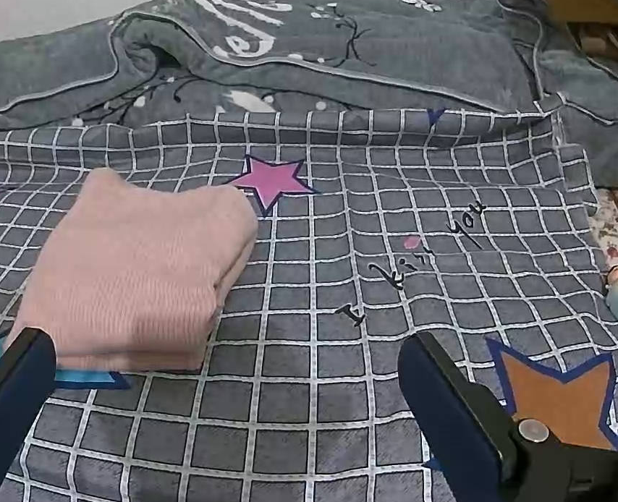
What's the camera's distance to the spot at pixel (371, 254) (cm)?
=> 45.8cm.
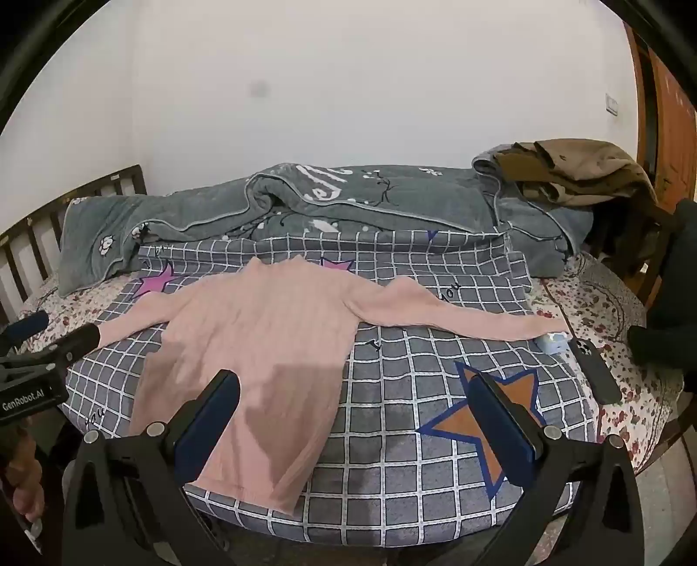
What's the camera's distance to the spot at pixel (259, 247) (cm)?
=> 63.2cm.
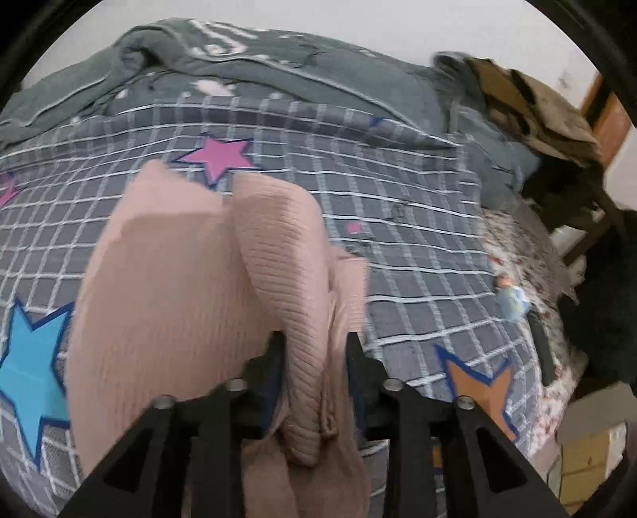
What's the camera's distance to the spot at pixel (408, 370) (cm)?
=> 17.6cm.
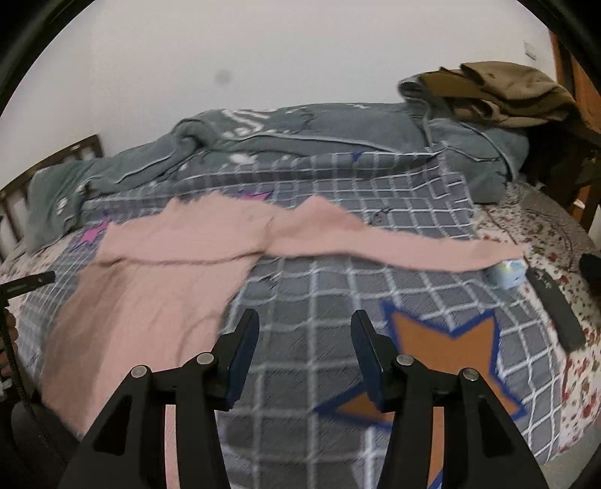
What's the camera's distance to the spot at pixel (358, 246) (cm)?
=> 28.6cm.
